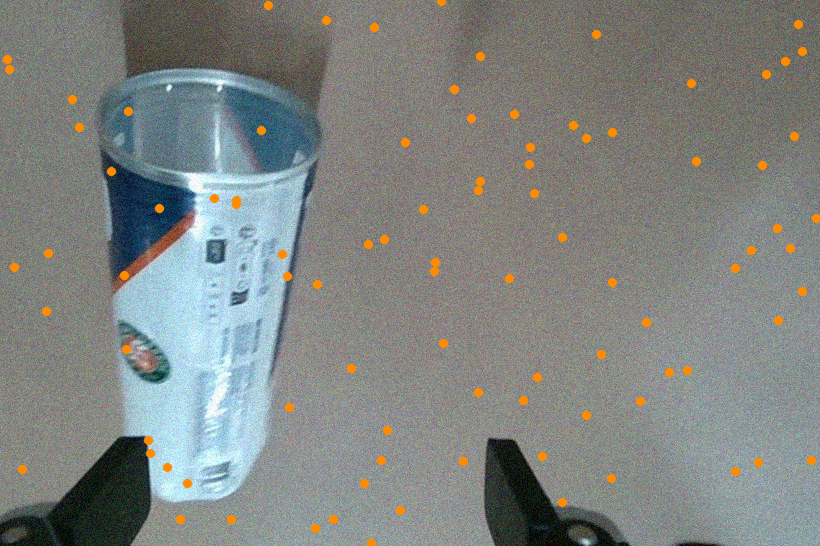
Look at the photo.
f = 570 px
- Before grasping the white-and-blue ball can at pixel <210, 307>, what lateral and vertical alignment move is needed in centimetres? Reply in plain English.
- Move 4.0 cm to the left and 3.9 cm up to align with the white-and-blue ball can at pixel <210, 307>.
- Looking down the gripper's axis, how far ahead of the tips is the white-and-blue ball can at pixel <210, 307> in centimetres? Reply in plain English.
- 4.1 cm more.
